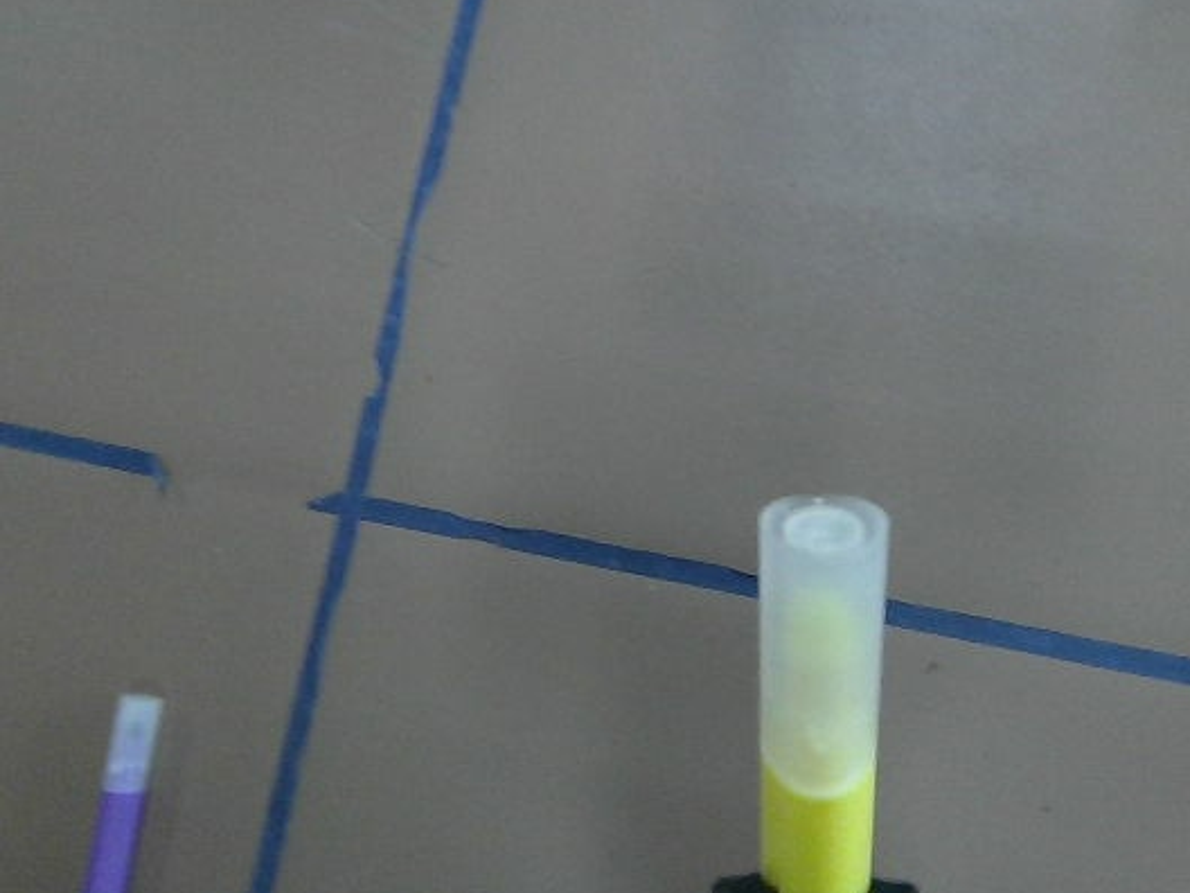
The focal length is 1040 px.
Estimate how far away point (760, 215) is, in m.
0.427
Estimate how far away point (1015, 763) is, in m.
0.388
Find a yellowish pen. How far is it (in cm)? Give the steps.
Pixel: (823, 544)
Edges: (760, 711), (877, 711)
Size in pixels = 877 - 760 = 117 px
Real size: about 2.1 cm
Distance from the camera = focal length * real size / size in pixels = 1040 * 2.1 / 117 = 18.7 cm
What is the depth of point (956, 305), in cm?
41.5
